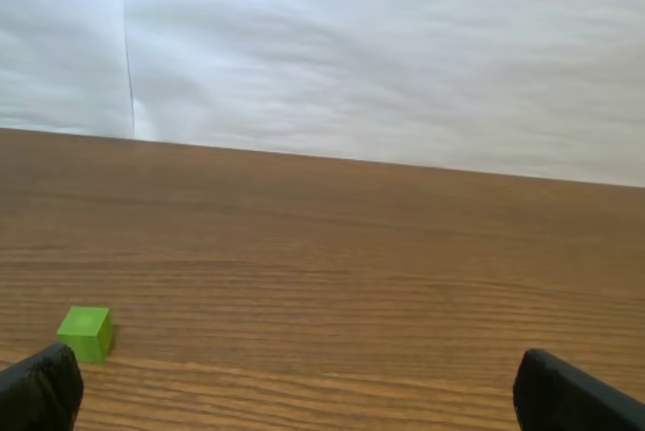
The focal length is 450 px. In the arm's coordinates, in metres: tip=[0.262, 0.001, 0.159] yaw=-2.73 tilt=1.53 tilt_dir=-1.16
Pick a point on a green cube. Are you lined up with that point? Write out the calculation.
Green cube: pixel (84, 333)
Where the gripper would land, going straight down: below the image
Error right in the image: about -0.133 m
Error up in the image: about 0.150 m
Image right, in the arm's axes = (cos(yaw), sin(yaw)) = (cos(-2.73), sin(-2.73)) = (-0.916, -0.400)
Image up, in the arm's axes = (-sin(yaw), cos(yaw)) = (0.400, -0.916)
Move = error right * image right + error up * image up = -0.133 * (-0.916, -0.400) + 0.150 * (0.400, -0.916) = (0.182, -0.084) m
Target = tip + move = (0.262, 0.001) + (0.182, -0.084) = (0.444, -0.083) m
Length of the move = sqrt(0.182^2 + (-0.084)^2) = 0.200 m
Lined up (within 0.02 m)? 0.200 >= 0.02, so no
